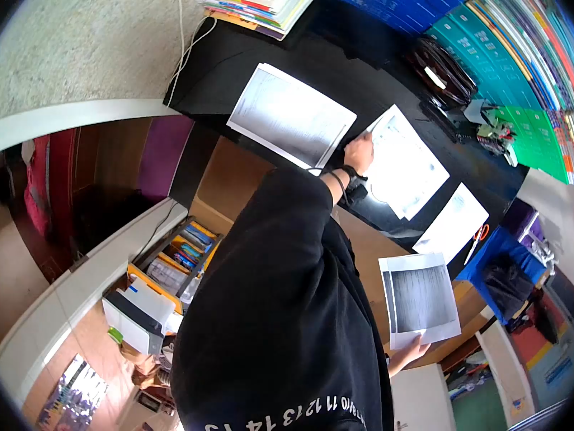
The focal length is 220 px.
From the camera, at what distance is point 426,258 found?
24.06 inches

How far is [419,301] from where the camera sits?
53.5 centimetres

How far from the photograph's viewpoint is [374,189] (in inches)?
25.00

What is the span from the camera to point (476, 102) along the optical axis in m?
0.395

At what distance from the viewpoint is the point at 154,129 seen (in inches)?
54.04

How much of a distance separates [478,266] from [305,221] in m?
1.350

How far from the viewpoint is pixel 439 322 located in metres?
0.464

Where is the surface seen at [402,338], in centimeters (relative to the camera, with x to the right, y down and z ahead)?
(32.0, 34.4, 48.2)

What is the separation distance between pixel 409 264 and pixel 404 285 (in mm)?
79

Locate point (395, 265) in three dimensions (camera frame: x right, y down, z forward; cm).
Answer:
(34.4, 16.2, 62.8)

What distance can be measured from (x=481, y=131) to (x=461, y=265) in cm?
53.4

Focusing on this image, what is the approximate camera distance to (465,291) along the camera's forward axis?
134.9 cm

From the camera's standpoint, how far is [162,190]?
5.083 feet

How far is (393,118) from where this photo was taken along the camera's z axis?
0.531m

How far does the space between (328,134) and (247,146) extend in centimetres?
23.7

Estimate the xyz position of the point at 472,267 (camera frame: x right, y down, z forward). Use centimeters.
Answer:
(112.1, 32.8, 95.0)

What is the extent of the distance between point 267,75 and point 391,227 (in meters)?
0.603
